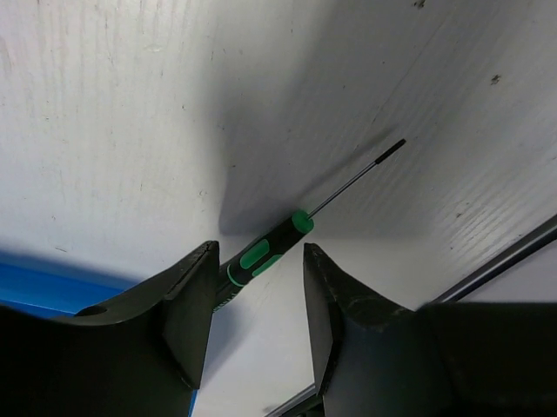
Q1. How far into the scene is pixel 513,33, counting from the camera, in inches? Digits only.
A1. 3.6

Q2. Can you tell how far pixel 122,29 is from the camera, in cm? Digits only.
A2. 9.6

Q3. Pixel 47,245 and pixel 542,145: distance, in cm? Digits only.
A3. 22.2

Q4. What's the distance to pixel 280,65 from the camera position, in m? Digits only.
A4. 0.101

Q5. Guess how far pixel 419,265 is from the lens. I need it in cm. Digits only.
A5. 17.1

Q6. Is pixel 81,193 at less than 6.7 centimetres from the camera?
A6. Nope.

